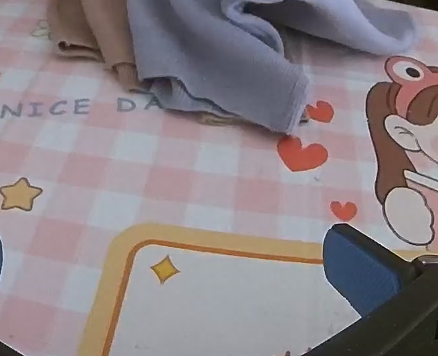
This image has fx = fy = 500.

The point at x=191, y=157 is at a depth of 30.8 centimetres.
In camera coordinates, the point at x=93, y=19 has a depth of 36.2 centimetres.
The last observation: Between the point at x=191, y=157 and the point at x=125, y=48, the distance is 10.5 centimetres.
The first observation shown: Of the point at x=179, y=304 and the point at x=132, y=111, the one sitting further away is the point at x=132, y=111.
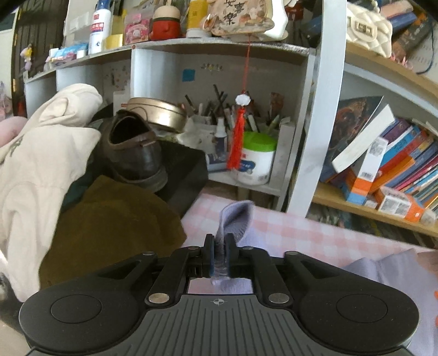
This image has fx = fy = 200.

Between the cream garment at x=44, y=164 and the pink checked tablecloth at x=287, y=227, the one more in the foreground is the cream garment.
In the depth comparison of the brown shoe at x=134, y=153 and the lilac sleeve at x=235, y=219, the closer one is the lilac sleeve.
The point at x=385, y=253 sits 28.3 centimetres from the camera.
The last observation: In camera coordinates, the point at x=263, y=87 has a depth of 52.8 centimetres.
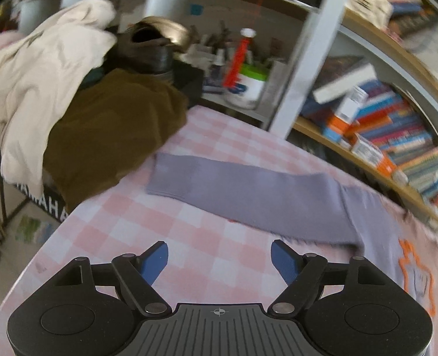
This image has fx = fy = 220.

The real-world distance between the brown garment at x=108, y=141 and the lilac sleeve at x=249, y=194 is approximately 18.5 centimetres.
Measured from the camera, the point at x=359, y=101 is 38.2 centimetres away.
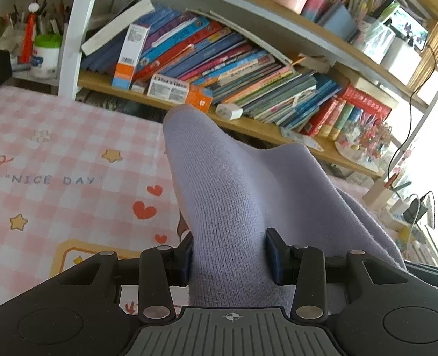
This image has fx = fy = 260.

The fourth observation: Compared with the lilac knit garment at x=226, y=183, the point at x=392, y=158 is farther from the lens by 56.6 centimetres.
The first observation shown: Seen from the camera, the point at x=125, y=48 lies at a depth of 35.1 centimetres.
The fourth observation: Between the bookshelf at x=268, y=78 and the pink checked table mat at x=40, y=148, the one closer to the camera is the pink checked table mat.
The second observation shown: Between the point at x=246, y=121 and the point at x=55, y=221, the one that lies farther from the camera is the point at x=246, y=121.
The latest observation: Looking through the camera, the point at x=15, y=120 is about 36.9 centimetres away.
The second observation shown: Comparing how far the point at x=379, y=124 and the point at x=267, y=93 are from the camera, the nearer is the point at x=379, y=124.
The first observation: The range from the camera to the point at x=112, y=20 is 35.8 centimetres.
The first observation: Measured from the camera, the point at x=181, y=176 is 29.7 centimetres away.
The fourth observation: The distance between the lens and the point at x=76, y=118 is 44.9 centimetres.
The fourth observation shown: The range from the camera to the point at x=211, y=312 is 6.1 centimetres.
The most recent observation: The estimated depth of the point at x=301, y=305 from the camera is 6.3 centimetres.
